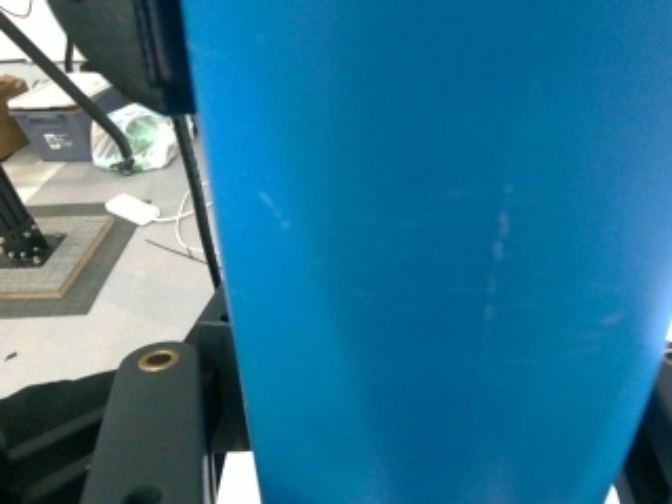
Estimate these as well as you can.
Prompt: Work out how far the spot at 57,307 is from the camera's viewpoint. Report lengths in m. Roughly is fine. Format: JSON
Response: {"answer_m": 1.4}

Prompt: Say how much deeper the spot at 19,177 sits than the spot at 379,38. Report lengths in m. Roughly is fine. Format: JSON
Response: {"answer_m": 2.2}

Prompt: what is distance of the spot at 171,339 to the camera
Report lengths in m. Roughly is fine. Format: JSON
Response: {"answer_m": 1.3}

